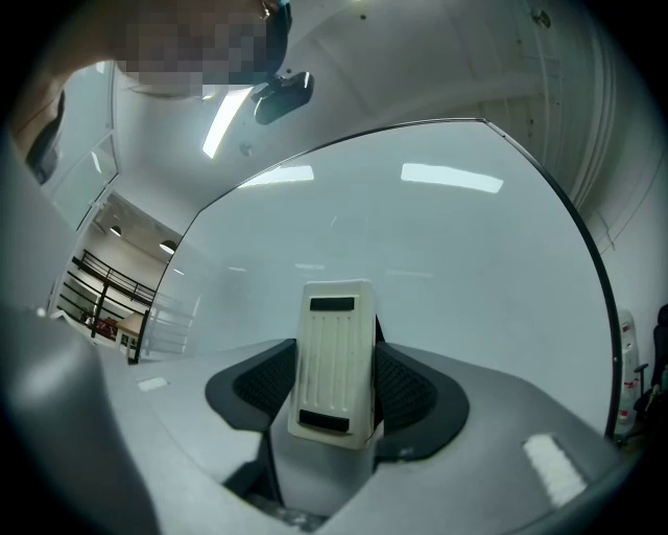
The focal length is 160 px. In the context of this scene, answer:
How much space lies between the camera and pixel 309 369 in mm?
89

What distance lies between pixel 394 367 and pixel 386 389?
1.6cm

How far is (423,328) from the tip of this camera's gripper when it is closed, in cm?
7.7

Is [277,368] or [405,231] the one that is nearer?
[277,368]

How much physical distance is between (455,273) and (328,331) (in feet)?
0.383

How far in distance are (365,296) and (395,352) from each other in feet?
0.122

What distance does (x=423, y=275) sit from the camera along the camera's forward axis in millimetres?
130

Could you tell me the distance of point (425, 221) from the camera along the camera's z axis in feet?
0.506

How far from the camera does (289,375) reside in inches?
3.39

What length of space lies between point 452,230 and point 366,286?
115mm

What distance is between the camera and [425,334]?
106mm

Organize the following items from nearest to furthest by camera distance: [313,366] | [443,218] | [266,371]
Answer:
[266,371], [313,366], [443,218]

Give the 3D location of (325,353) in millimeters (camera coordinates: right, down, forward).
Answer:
(-6, 57, 90)

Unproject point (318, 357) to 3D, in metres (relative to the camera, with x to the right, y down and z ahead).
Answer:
(-0.010, 0.060, 0.090)

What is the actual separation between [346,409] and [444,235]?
0.166m

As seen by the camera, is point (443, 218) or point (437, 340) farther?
point (443, 218)

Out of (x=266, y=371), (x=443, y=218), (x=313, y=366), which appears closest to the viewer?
(x=266, y=371)

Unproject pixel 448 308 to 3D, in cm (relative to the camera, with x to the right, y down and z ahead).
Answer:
(9.1, 3.7, 10.7)

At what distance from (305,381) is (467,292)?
0.457ft

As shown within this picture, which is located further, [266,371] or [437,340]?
[437,340]

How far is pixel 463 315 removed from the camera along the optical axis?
0.099 metres

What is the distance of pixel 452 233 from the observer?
0.134m

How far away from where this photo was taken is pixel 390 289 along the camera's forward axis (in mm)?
136

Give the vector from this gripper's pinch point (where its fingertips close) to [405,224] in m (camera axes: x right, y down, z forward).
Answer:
(0.085, -0.096, 0.056)

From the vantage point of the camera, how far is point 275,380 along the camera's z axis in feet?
0.231

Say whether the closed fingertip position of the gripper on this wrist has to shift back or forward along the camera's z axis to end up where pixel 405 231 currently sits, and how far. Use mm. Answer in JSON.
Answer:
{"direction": "forward", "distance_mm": 51}

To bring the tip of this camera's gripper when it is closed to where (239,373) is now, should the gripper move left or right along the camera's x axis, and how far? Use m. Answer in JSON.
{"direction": "left", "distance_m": 0.031}
